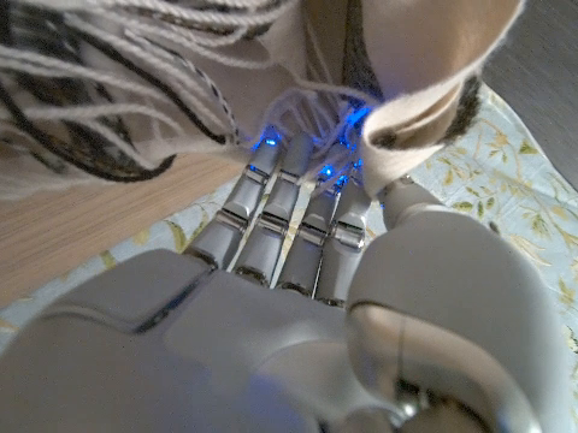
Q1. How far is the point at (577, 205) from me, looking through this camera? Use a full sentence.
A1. In camera coordinates, the point at (577, 205) has a depth of 22.2 in.

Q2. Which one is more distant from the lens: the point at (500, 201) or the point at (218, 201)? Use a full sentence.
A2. Comparing the point at (500, 201) with the point at (218, 201), the object at greater depth is the point at (500, 201).

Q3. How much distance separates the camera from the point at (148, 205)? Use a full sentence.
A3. The image puts the point at (148, 205) at a depth of 13.5 in.

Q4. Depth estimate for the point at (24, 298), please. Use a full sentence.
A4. The estimated depth of the point at (24, 298) from the camera is 12.4 in.

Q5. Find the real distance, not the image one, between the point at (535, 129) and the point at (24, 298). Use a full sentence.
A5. Taking depth into account, the point at (535, 129) and the point at (24, 298) are 74.7 in apart.

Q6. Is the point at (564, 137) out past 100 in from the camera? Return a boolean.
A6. False

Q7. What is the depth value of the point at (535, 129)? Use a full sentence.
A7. The point at (535, 129) sits 50.5 in from the camera.

